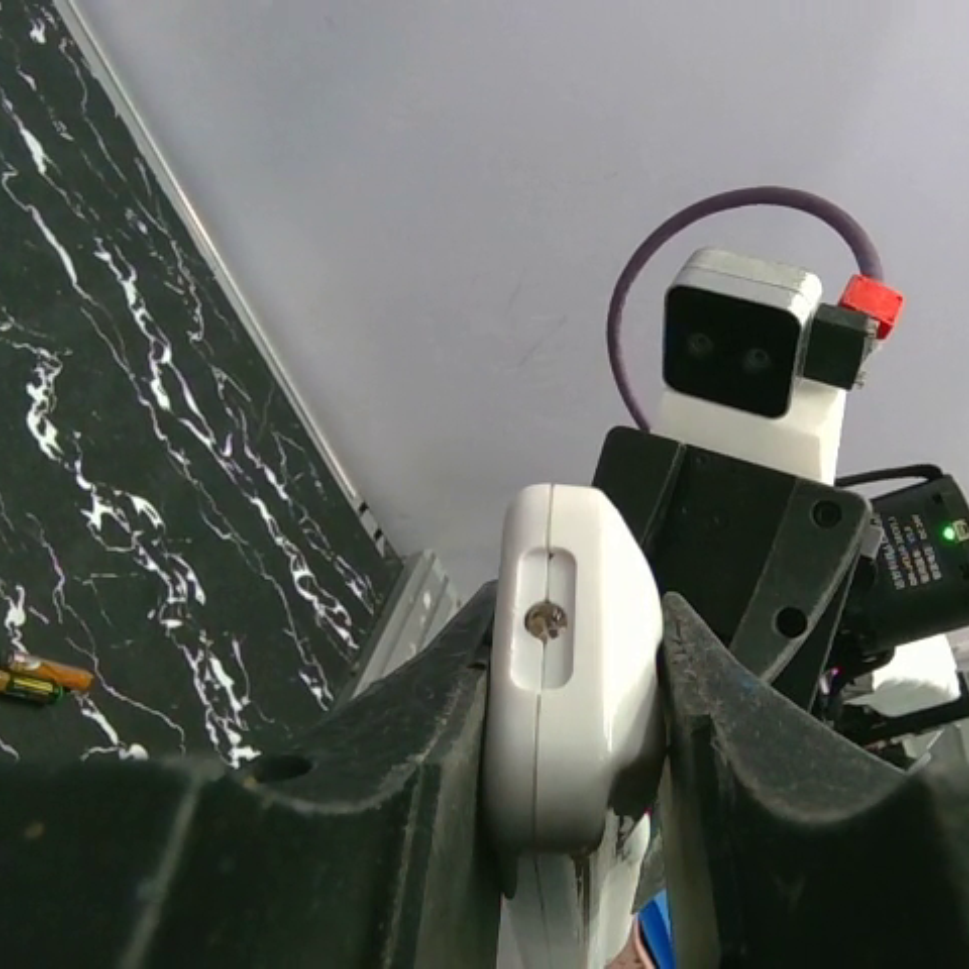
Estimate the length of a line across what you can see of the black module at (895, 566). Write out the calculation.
Actual size ≈ 4.9 cm
Opposite edges: (872, 509), (924, 636)
Size in the image = sqrt((924 - 872)^2 + (636 - 509)^2) = 137 px
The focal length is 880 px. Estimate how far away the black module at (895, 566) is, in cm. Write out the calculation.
Distance = focal length * actual size / size in the image = 880 * 4.9 / 137 = 31.5 cm
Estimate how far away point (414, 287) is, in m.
0.741
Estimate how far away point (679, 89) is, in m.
0.654
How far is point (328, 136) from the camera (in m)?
0.691
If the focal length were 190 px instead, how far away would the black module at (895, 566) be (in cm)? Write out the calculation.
Distance = focal length * actual size / size in the image = 190 * 4.9 / 137 = 6.8 cm
